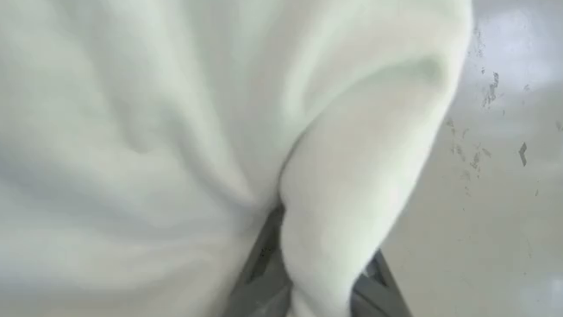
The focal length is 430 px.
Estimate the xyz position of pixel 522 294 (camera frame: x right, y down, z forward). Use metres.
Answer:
(0.610, 0.344, 1.030)

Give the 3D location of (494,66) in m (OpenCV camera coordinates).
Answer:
(0.494, -0.211, 0.976)

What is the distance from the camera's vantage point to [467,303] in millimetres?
886

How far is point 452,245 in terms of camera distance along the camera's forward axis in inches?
33.57

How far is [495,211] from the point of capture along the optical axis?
960 mm

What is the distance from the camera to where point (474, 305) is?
2.948ft

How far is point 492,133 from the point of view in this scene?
0.96 m

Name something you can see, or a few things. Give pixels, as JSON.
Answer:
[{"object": "garment", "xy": [49, 88]}]

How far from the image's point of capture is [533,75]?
42.78 inches

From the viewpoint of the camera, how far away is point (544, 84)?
1129 millimetres

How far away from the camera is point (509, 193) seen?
1.00m
